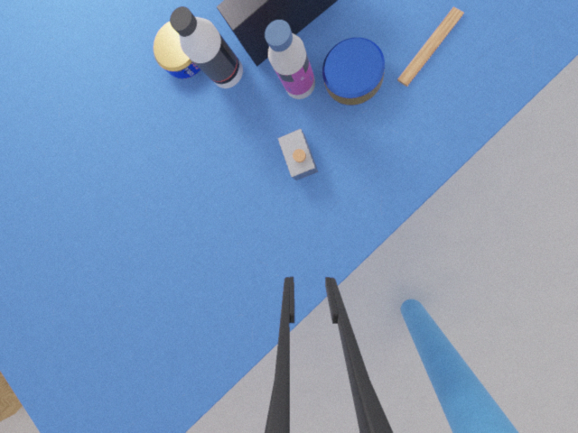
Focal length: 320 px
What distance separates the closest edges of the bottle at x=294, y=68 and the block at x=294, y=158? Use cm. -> 5.7 centimeters.
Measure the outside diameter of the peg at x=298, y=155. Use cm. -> 1.8 centimeters.
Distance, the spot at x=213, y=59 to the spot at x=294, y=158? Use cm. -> 17.6 centimeters.
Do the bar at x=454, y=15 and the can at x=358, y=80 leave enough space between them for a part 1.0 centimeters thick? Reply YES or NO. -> YES.
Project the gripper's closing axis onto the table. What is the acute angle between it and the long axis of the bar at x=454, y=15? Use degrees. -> 52 degrees.
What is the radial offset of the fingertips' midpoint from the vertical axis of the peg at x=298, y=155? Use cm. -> 14.2 centimeters.
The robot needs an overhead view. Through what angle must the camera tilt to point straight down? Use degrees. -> 14 degrees.
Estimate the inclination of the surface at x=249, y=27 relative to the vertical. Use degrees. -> 0 degrees.
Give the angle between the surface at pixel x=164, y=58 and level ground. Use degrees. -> 0 degrees.
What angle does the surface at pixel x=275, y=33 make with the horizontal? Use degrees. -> 0 degrees.
